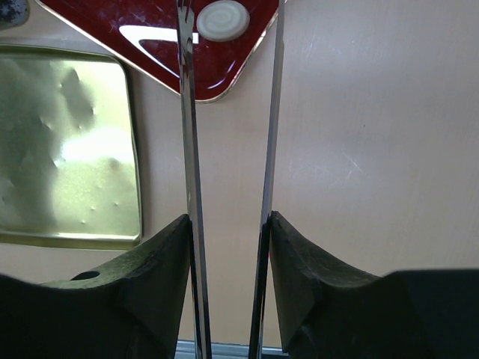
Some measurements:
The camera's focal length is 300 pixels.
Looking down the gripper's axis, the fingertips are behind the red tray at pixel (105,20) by 0.153 meters.
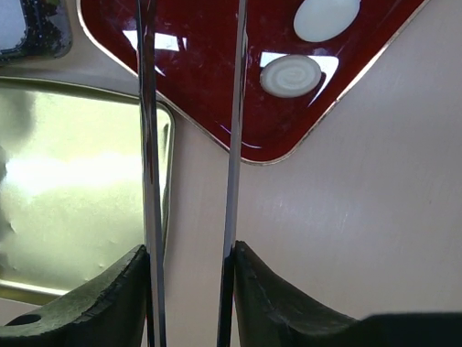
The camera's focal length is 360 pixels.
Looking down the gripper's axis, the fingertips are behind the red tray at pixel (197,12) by 0.159 meters.
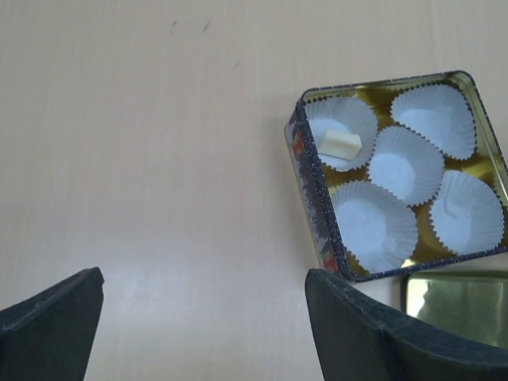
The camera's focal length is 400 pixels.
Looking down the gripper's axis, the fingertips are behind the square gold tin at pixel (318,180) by 0.160 meters.
